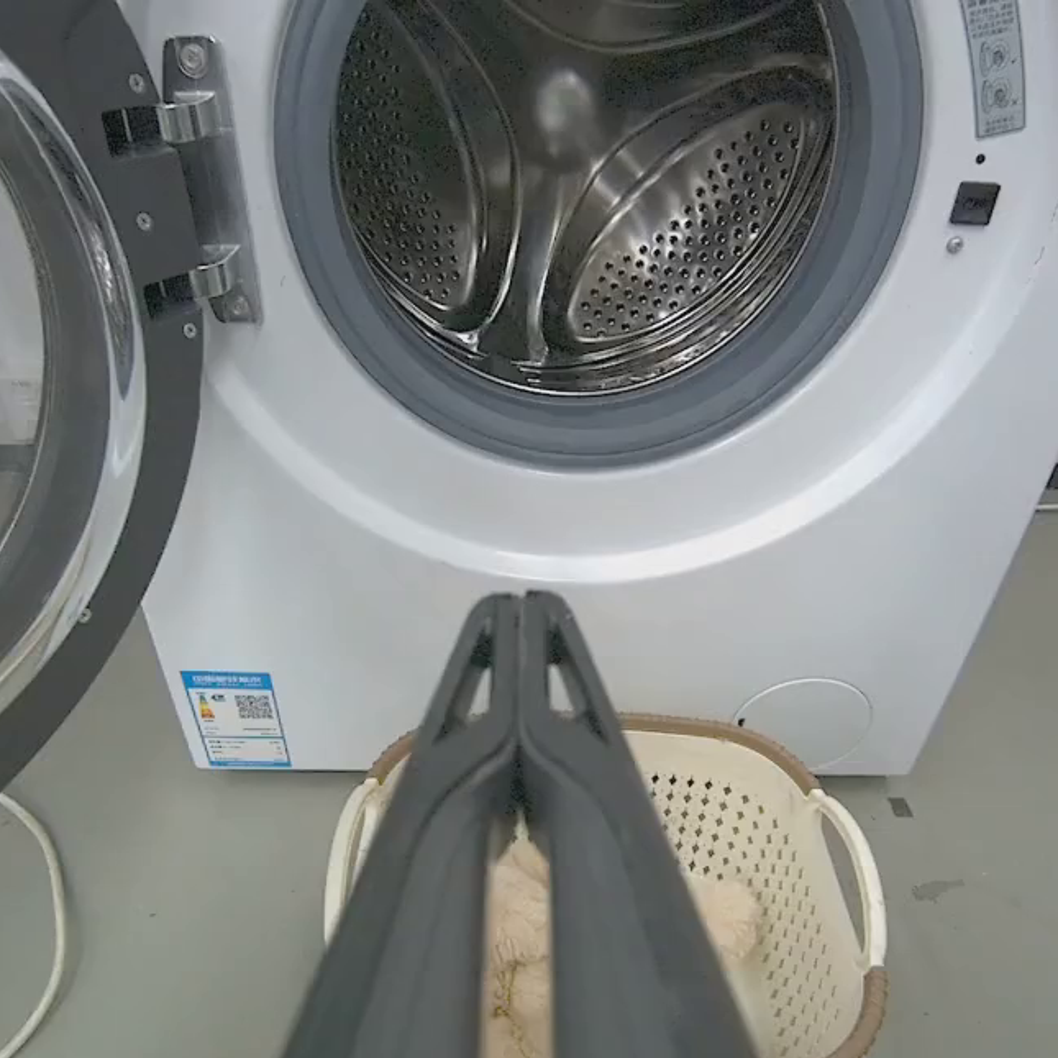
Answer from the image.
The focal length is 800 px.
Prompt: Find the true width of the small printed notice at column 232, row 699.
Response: roughly 2.7in

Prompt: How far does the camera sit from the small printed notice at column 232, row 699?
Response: roughly 24.2in

